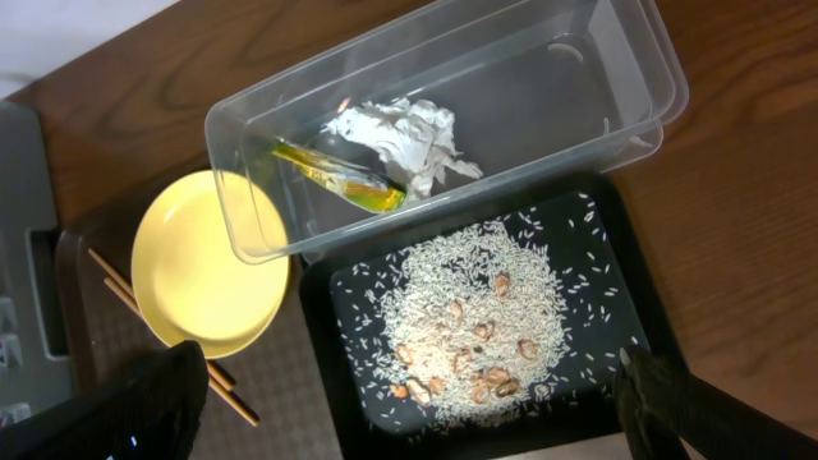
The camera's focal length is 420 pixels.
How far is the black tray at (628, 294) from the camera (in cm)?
34.9
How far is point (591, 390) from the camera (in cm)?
32.9
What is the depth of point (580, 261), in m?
0.339
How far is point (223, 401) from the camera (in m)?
0.415
